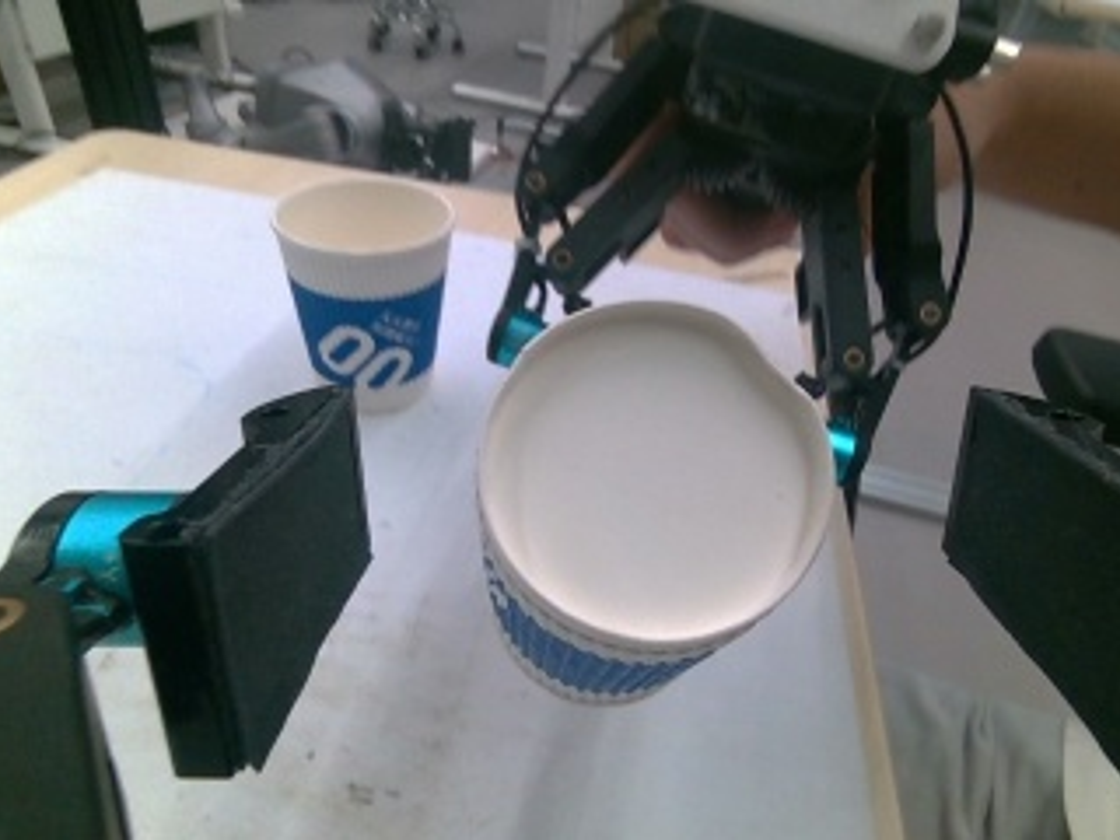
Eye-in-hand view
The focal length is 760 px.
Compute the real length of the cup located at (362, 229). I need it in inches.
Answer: 4.4
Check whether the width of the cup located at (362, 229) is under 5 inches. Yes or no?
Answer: yes
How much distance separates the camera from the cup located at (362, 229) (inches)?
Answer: 14.6
